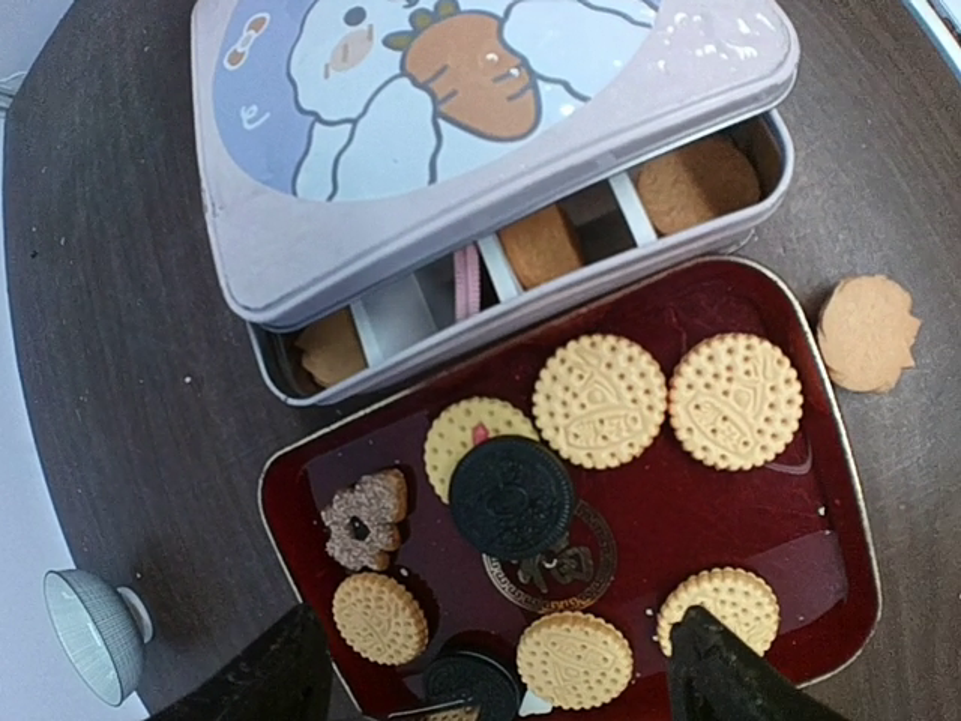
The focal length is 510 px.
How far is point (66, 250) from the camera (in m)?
0.307
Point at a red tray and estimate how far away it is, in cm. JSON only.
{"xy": [786, 518], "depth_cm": 16.3}
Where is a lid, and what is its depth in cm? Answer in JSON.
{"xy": [376, 134], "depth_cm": 12.9}
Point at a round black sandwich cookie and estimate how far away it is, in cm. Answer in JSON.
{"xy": [512, 488], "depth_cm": 17.3}
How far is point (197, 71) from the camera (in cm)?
15.4
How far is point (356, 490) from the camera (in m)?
0.207
